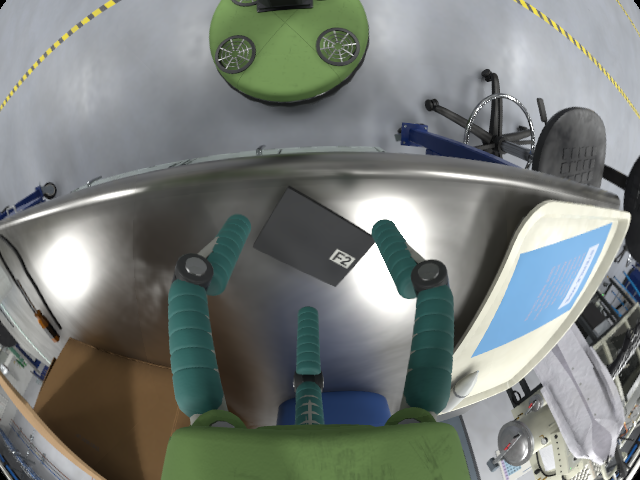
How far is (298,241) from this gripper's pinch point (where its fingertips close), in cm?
3.4

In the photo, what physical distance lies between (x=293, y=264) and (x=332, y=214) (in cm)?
4.7

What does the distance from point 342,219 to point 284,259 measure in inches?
1.96

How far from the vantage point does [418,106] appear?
0.869m

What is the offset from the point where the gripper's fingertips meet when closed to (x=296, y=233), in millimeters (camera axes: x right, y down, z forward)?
(-10, -20, 26)

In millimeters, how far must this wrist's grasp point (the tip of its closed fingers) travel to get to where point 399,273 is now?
54

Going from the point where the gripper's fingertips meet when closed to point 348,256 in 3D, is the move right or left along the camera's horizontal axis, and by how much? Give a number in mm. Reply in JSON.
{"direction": "right", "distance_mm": 25}

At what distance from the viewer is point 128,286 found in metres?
0.184

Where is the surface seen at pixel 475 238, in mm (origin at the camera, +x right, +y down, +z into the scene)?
(130, -1, 170)

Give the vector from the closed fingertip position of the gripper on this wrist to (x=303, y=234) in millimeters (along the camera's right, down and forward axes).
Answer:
(-5, -19, 27)

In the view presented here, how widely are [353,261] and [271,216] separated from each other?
0.066m

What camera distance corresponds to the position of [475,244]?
0.173 metres

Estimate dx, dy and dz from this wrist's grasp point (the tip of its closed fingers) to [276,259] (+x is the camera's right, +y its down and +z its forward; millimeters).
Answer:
(-26, -1, 43)

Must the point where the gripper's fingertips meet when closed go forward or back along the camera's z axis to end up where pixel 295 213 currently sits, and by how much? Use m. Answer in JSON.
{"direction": "forward", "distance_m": 0.018}

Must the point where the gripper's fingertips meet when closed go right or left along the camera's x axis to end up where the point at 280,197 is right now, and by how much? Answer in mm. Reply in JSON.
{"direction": "left", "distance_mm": 19}

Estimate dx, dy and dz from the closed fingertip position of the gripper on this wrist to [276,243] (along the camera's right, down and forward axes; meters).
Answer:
(-0.024, -0.013, 0.030)

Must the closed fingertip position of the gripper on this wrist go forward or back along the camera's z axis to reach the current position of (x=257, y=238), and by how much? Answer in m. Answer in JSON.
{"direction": "forward", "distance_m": 0.028}

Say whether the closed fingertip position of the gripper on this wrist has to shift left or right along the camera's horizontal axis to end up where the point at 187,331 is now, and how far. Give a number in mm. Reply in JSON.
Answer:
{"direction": "left", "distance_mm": 32}

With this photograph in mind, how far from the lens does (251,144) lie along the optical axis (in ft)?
3.093

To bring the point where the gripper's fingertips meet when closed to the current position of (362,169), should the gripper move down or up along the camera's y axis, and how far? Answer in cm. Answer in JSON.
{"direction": "up", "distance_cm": 5.9}
